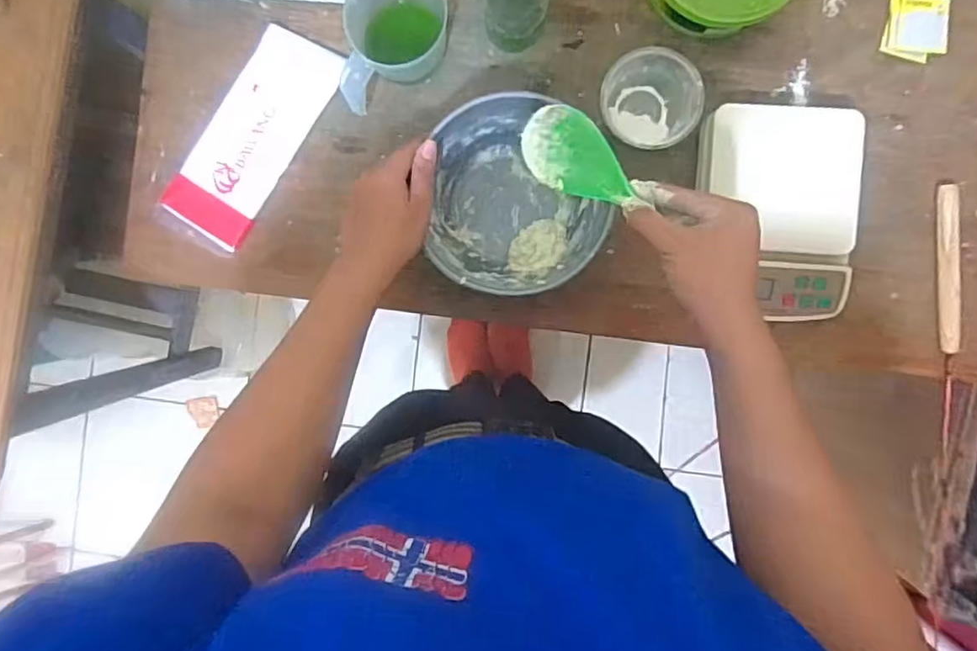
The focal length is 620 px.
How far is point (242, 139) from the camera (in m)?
0.699
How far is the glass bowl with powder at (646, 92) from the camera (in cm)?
66.0
